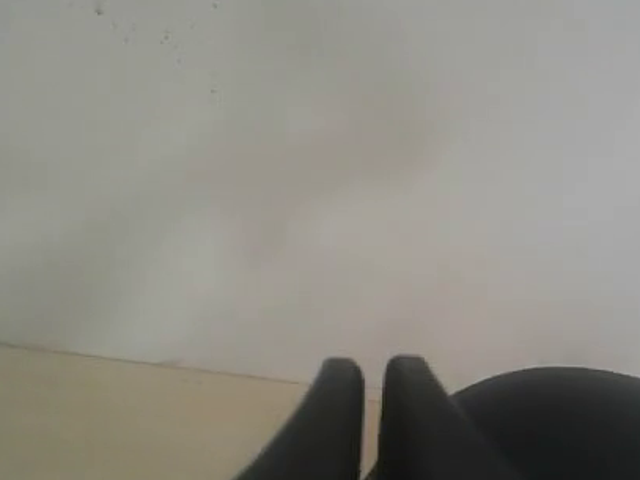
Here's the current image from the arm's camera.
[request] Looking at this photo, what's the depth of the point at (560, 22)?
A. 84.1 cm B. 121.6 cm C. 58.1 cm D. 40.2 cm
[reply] C. 58.1 cm
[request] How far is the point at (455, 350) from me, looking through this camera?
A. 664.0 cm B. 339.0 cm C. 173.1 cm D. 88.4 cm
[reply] D. 88.4 cm
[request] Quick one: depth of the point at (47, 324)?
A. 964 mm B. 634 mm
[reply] B. 634 mm
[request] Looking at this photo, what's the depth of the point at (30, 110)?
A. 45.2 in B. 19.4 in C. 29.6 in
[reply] B. 19.4 in
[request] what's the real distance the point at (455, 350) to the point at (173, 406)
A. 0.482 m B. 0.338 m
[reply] B. 0.338 m
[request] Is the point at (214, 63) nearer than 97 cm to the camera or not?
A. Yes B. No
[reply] A. Yes
